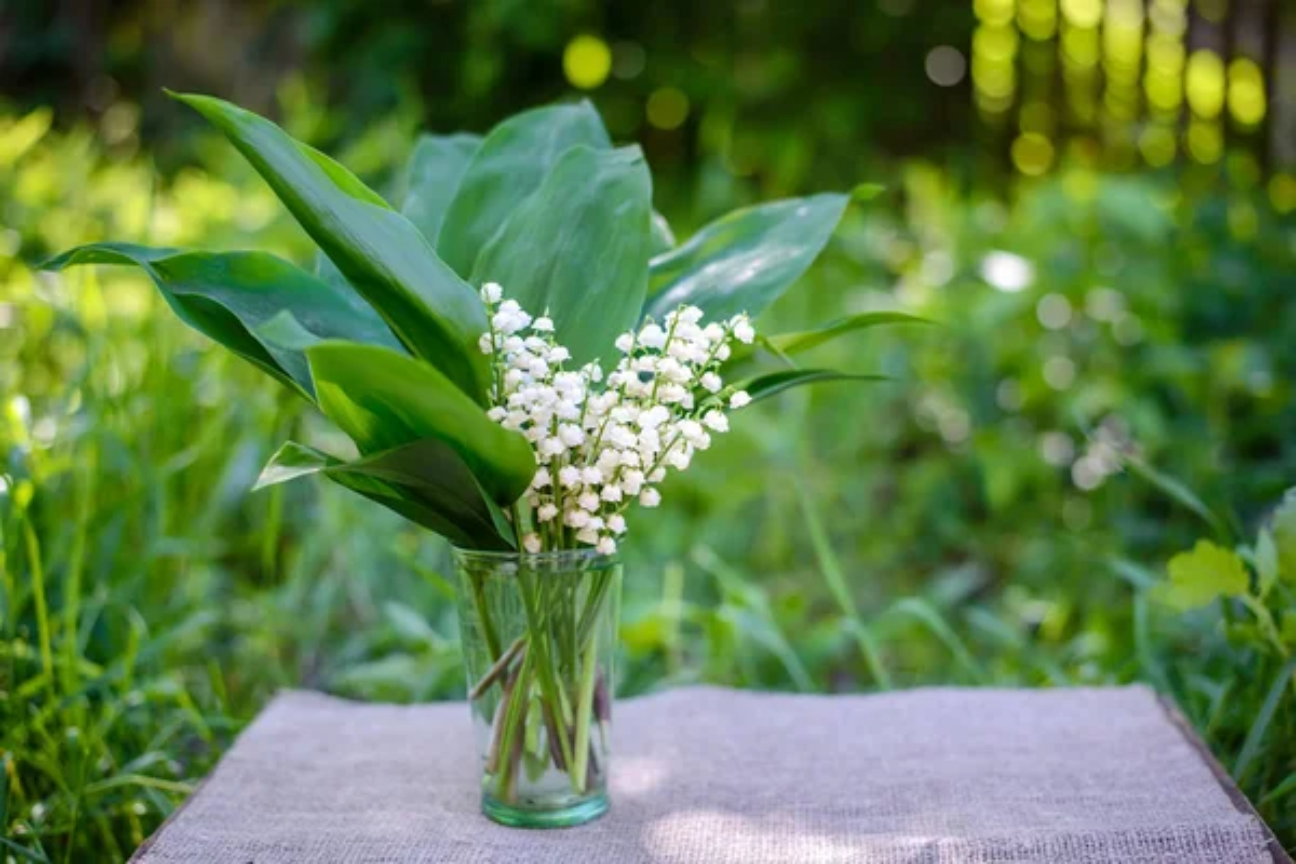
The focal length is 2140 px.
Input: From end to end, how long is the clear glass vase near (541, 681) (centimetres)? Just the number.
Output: 11
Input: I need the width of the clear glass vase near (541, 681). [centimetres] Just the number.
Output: 6
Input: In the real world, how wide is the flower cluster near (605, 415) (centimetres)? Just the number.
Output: 10
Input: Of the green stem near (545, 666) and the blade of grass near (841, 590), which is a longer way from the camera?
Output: blade of grass
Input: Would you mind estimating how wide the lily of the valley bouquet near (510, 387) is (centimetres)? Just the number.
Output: 27
